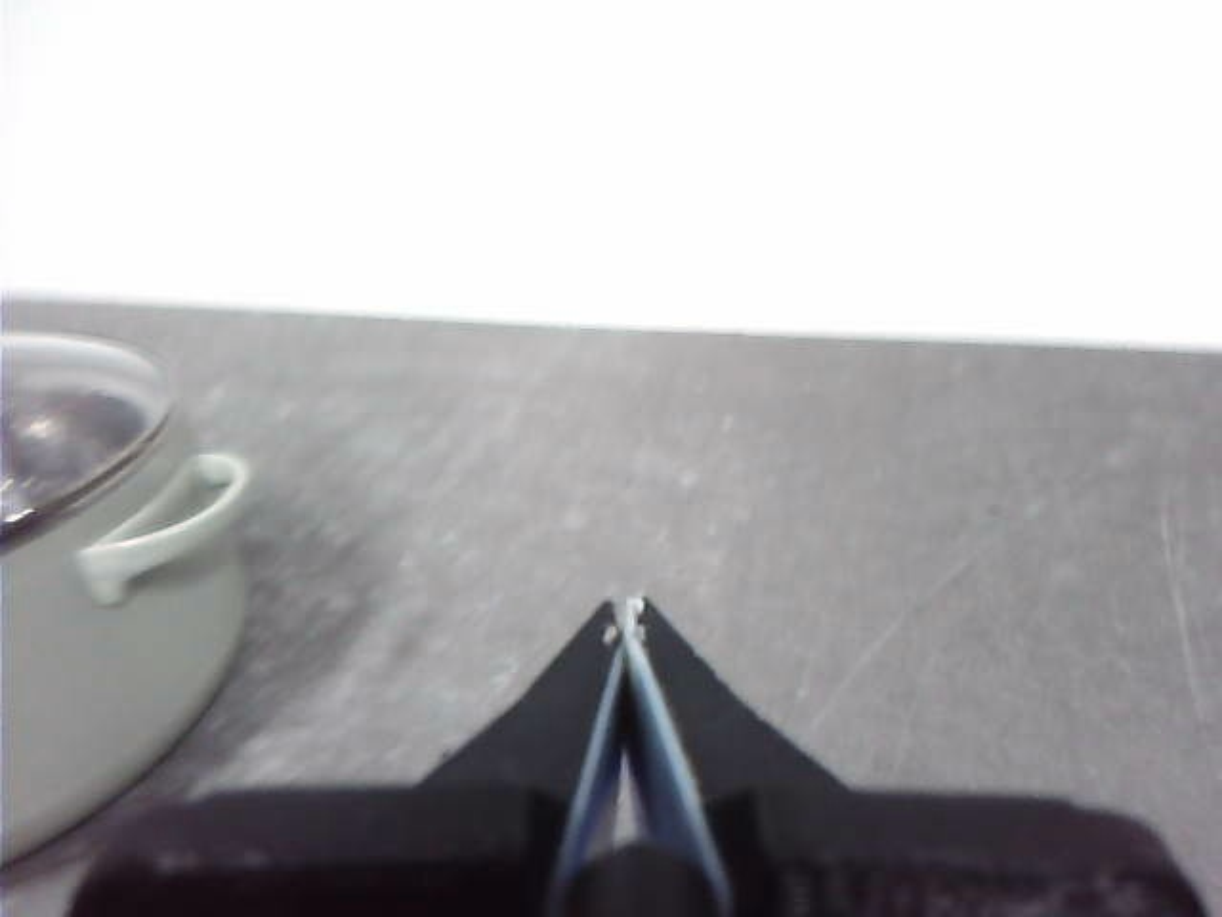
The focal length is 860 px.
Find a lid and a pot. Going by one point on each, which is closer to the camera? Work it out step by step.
Lid: at (83, 402), depth ≈ 42.0 cm
Pot: at (125, 597), depth ≈ 31.6 cm
Depths: 31.6 < 42.0
Answer: pot
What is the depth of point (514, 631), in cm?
43.8
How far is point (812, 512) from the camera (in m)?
0.52
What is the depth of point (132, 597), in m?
0.32
